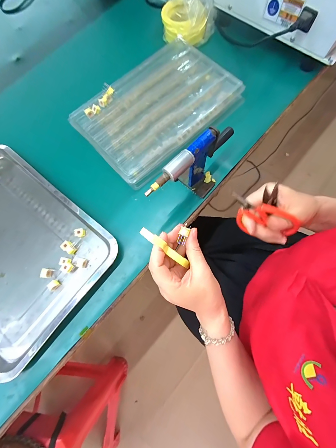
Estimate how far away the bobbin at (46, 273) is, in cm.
35.9
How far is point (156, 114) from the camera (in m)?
0.405
